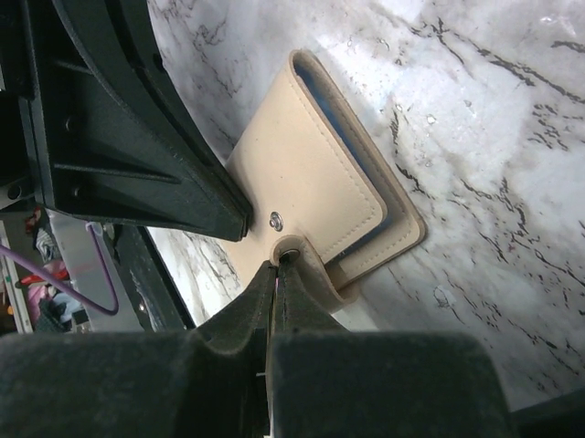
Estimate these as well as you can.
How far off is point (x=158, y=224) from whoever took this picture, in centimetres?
16.2 cm

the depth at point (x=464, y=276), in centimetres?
11.2 cm

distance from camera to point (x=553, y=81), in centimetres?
8.4 cm

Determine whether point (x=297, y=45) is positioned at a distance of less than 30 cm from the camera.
Yep

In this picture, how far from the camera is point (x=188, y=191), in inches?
6.1 in

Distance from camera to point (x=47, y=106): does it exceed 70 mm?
Yep

